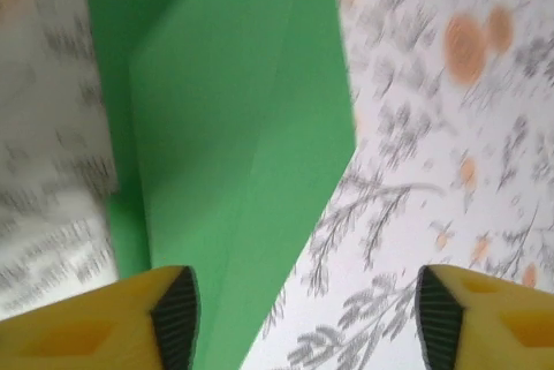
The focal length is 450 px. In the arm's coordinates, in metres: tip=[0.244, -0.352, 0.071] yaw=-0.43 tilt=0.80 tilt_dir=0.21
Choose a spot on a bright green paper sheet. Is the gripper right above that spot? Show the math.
Bright green paper sheet: at (244, 210)
Where the gripper would land: (187, 232)
Gap right in the picture ≈ 0.023 m
Gap up in the picture ≈ 0.003 m
Picture right, in the arm's axes = (cos(yaw), sin(yaw)) = (cos(-0.43), sin(-0.43)) = (0.909, -0.417)
Picture up, in the arm's axes = (-sin(yaw), cos(yaw)) = (0.417, 0.909)
Move = gap right * picture right + gap up * picture up = 0.023 * (0.909, -0.417) + 0.003 * (0.417, 0.909) = (0.022, -0.007) m
Target = tip + move = (0.244, -0.352) + (0.022, -0.007) = (0.266, -0.359) m
Distance to move = sqrt(0.022^2 + (-0.007)^2) = 0.023 m
Lined up (within 0.02 m)? 0.023 >= 0.02, so no
